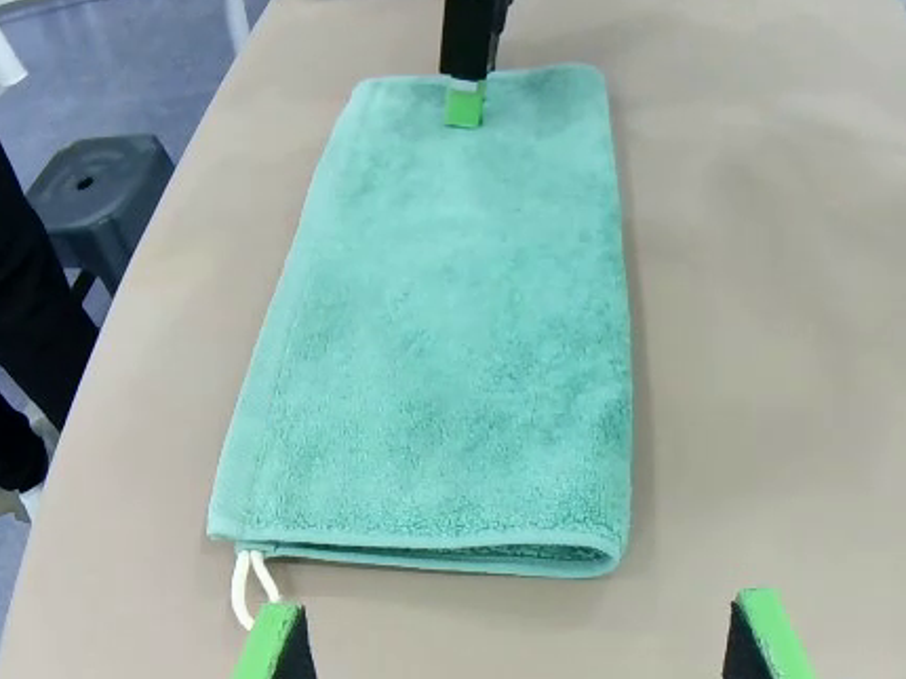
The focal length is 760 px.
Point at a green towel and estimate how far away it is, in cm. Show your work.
Location: (445, 332)
Edges: (264, 322), (631, 322)
Span in the image = 631 - 264 = 367 px
True span ≈ 18.2 cm
Depth = focal length · true span / span in the image = 760 · 18.2 / 367 = 37.7 cm
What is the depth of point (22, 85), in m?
2.165
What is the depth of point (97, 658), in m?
0.274
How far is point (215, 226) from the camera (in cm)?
41.8
